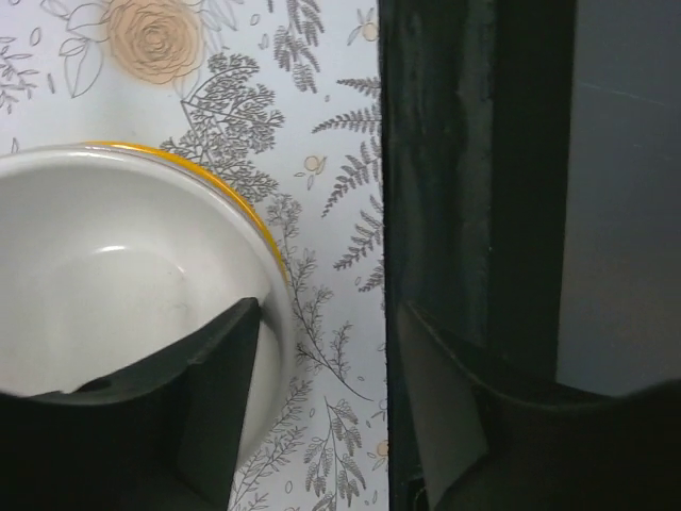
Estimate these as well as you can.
[INFO] the surface at [50, 185]/the surface at [321, 155] closer to camera: the surface at [50, 185]
[INFO] d(the surface at [179, 91], the surface at [675, 200]): 32.2 centimetres
[INFO] camera-to-surface at [561, 320] distance: 27.4 centimetres
[INFO] Distance (the surface at [23, 267], the surface at [115, 59]): 9.9 centimetres
[INFO] camera range to the surface at [675, 200]: 28.4 centimetres
[INFO] the surface at [115, 59] distance to camera: 18.4 centimetres
[INFO] depth to the surface at [179, 91]: 19.2 centimetres
